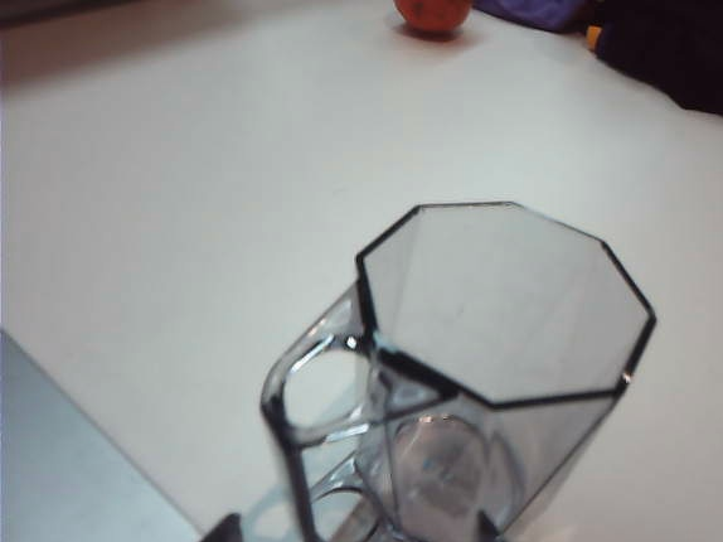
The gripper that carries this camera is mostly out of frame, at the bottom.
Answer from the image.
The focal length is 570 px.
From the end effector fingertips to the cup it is 4.5 cm.
